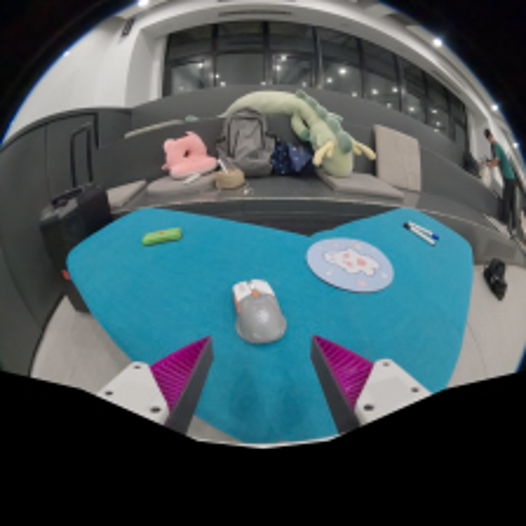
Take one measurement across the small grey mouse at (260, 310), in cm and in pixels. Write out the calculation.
True size ≈ 5.9 cm
Opposite edges: (237, 312), (279, 310)
Size in pixels = √((279 − 237)² + (312 − 310)²) = 42 px
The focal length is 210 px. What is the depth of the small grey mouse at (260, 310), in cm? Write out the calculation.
Depth = focal length × true size / size in pixels = 210 × 5.9 / 42 = 29.5 cm
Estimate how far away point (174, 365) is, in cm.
11.1
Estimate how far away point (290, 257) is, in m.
0.447
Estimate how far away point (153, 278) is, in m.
0.382
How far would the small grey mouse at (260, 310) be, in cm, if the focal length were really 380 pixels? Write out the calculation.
Depth = focal length × true size / size in pixels = 380 × 5.9 / 42 = 53.4 cm
